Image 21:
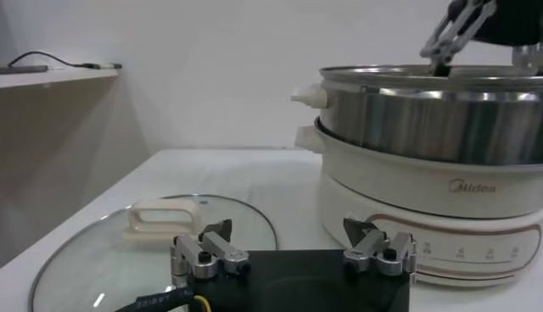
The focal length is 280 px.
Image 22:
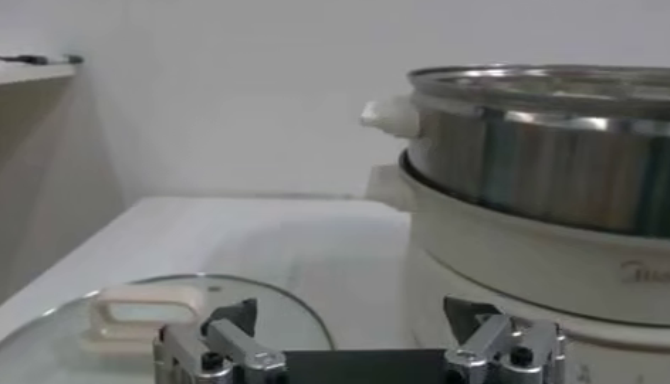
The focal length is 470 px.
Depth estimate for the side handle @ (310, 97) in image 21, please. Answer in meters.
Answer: 0.345 m
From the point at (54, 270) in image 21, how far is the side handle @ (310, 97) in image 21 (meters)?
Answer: 0.375 m
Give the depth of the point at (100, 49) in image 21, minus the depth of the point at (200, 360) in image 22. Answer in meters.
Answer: 0.537 m
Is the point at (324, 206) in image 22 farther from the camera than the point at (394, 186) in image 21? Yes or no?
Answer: yes
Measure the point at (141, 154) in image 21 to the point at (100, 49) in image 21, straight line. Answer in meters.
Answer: 0.284 m
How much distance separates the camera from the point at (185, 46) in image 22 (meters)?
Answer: 0.699 m
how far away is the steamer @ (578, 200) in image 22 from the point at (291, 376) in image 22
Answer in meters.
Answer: 0.185 m
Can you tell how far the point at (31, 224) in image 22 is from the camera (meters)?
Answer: 0.804 m
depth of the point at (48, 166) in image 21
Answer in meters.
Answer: 0.813 m
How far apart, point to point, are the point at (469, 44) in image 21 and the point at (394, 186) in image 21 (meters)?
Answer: 0.553 m
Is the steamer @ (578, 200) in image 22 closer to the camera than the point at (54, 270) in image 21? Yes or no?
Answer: yes
